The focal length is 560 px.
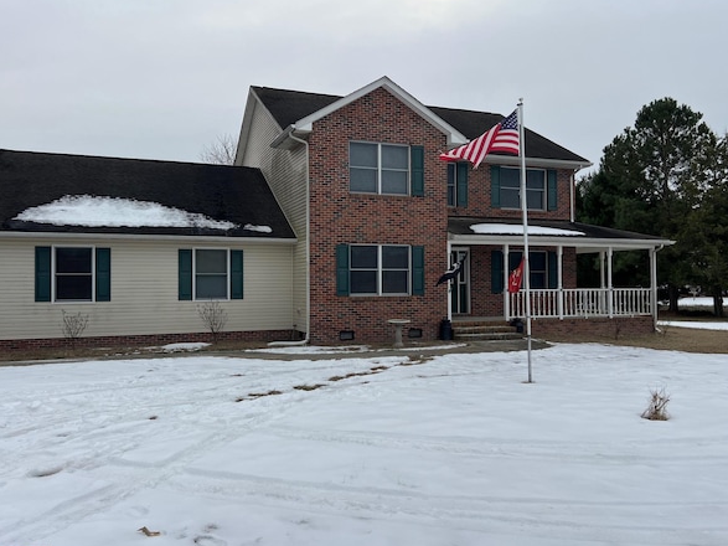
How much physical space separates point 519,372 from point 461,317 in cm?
690

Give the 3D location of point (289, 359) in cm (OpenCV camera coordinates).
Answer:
(-156, 180, 1169)

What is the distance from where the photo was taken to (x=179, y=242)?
1434cm

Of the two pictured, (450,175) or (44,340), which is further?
(450,175)

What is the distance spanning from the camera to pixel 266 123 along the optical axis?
704 inches

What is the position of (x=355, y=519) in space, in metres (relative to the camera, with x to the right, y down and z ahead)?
(-0.06, 1.70, 3.84)

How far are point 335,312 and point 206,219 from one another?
4.29 m

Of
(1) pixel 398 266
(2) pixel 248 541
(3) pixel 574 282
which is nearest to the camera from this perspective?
(2) pixel 248 541

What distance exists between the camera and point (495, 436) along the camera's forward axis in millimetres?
5899

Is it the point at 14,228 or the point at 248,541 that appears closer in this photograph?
the point at 248,541

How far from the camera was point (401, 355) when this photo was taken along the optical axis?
12298 mm

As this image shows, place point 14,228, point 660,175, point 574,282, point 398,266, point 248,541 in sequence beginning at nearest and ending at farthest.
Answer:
point 248,541 → point 14,228 → point 398,266 → point 574,282 → point 660,175

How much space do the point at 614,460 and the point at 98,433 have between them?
5.17 meters

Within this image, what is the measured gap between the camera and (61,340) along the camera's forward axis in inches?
528

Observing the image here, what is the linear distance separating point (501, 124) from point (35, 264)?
11.0 m

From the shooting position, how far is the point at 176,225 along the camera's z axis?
14375 millimetres

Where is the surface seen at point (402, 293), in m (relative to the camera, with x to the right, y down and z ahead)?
(1.04, 0.56, 15.28)

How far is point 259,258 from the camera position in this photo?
15.3 m

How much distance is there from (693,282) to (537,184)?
1279 cm

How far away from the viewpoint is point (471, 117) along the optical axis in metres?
21.1

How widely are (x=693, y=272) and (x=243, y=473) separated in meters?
26.9

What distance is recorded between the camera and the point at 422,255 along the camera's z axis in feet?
50.4

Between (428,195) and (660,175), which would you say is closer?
(428,195)
